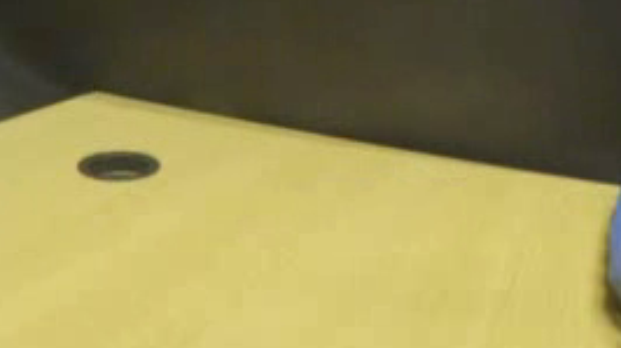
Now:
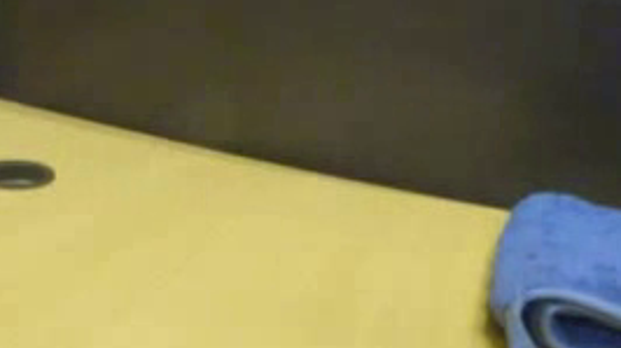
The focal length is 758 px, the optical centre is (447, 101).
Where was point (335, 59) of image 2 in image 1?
[440, 38]
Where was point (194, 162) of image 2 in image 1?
[301, 147]
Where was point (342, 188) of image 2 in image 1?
[452, 168]
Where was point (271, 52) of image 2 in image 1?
[375, 33]
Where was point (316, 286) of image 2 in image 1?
[433, 267]
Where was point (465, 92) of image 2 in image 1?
[574, 67]
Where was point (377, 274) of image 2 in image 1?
[494, 254]
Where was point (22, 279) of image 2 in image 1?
[131, 269]
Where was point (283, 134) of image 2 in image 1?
[390, 115]
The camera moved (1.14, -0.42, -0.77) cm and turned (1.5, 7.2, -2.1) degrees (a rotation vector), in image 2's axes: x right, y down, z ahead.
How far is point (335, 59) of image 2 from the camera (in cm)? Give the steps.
In image 1: (440, 38)
Lens distortion: too large to triangulate
Depth by eye: about 59.9 cm
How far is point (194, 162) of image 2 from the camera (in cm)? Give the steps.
In image 1: (301, 147)
Lens distortion: too large to triangulate
Depth by eye: about 59.8 cm
